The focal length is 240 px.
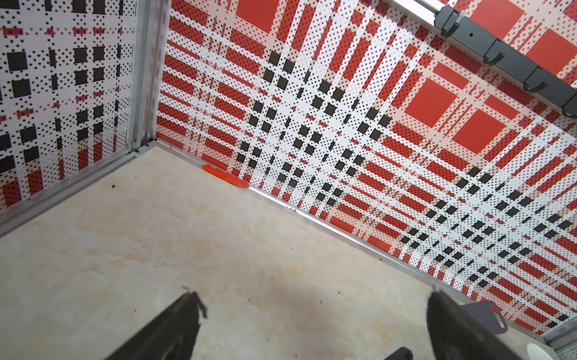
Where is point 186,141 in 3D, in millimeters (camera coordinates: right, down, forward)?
(-243, -88, 611)

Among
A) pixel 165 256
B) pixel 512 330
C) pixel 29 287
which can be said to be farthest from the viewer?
pixel 512 330

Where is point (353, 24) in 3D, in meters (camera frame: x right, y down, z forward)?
(0.116, -0.257, 0.404)

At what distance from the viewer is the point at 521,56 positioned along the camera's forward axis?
330mm

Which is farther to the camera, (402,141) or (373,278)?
(373,278)

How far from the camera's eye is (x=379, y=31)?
15.72 inches

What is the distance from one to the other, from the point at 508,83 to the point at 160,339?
572 millimetres

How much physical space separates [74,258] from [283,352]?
1.002ft

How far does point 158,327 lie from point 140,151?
1.834ft

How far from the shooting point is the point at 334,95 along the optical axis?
0.476m

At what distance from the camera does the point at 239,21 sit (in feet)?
1.466

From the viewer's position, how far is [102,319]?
1.039 ft

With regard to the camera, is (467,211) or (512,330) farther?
(512,330)

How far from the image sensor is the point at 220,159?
0.620 meters

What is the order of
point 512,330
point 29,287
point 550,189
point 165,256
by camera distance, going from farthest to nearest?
point 512,330 > point 550,189 > point 165,256 > point 29,287

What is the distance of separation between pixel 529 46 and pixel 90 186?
2.511 feet

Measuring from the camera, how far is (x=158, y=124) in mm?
599

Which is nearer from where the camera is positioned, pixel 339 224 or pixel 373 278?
pixel 373 278

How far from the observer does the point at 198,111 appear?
562 mm

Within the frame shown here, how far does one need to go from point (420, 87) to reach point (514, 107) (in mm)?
178

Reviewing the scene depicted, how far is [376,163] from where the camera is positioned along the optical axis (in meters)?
0.534

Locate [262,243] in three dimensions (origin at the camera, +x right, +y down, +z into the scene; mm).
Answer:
(-48, 116, 483)

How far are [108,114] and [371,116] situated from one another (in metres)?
0.520
